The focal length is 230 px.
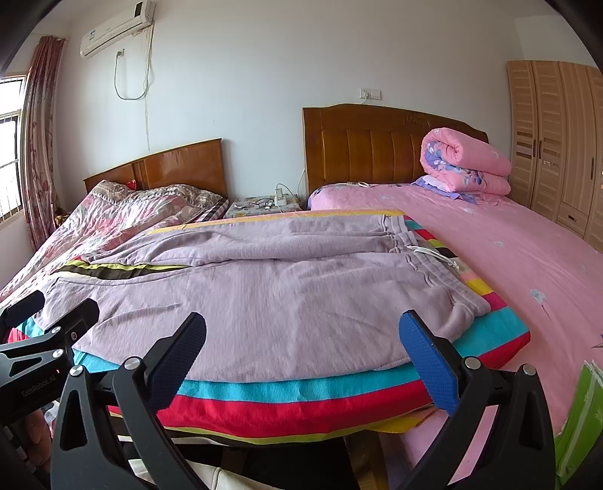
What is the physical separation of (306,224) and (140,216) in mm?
1302

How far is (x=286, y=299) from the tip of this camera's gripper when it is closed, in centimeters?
20.4

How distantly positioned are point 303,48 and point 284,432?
200.8 cm

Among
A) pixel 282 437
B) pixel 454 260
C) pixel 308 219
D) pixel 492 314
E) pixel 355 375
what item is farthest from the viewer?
pixel 308 219

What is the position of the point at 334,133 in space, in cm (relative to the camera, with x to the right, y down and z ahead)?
(22.1, -80.3, 147.8)

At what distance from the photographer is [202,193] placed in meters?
1.57

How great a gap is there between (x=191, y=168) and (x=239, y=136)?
0.45 m

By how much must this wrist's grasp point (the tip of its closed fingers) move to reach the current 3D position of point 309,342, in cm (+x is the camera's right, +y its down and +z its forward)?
(0.7, 7.3, 13.1)

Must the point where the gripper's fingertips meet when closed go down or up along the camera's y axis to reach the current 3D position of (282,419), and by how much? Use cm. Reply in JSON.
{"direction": "down", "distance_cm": 12.5}

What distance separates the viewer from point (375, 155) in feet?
5.00

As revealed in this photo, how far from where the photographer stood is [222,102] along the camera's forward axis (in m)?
1.42

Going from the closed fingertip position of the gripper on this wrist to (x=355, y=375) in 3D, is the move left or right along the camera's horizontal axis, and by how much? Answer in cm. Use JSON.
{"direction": "right", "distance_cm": 5.5}

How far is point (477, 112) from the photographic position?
4.825ft

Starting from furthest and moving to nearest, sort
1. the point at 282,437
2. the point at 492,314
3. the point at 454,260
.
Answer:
the point at 454,260
the point at 492,314
the point at 282,437

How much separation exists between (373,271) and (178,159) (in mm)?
1759

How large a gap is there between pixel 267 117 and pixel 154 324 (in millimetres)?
1640

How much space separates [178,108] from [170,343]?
196.6 centimetres

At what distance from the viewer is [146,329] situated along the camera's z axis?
25.4 centimetres

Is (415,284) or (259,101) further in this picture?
(259,101)

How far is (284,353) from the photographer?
0.806 feet

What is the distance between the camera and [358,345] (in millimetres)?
253

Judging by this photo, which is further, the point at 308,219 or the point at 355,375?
the point at 308,219

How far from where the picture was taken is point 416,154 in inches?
59.97

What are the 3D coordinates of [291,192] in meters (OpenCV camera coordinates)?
(-0.083, -0.431, 1.749)

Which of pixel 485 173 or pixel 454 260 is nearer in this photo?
pixel 454 260

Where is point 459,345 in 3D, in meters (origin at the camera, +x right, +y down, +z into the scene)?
(0.199, 0.122, 0.230)

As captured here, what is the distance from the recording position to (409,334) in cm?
10.0
